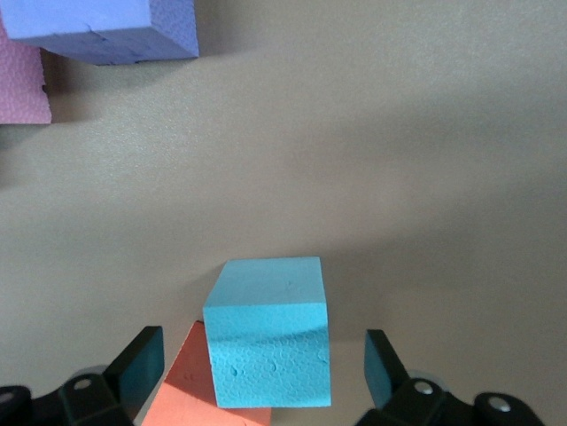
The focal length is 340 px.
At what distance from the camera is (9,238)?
22.5 centimetres

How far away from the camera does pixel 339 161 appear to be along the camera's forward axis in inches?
7.98

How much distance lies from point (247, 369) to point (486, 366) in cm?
16.9

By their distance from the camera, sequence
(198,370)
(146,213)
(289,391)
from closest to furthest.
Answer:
1. (289,391)
2. (198,370)
3. (146,213)

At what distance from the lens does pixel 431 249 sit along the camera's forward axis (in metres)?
0.213

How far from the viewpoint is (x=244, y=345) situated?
0.166 m

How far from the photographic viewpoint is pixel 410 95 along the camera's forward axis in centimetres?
19.2

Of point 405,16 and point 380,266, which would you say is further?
point 380,266

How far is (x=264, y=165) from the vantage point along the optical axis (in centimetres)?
20.5

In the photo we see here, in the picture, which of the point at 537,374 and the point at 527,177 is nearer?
the point at 527,177

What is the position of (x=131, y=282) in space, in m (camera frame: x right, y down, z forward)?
(-0.104, 0.044, 0.229)

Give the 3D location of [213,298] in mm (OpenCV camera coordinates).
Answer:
(-36, 41, 172)

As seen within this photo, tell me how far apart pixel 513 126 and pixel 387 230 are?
3.58 inches

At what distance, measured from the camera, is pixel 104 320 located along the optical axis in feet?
0.777

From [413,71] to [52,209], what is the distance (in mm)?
235

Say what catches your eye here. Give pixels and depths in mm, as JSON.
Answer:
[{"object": "light blue cube", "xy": [267, 332], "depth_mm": 163}, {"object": "orange cube", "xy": [198, 386], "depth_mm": 186}]

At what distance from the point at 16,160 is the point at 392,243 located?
0.788ft

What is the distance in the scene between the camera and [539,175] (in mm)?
199
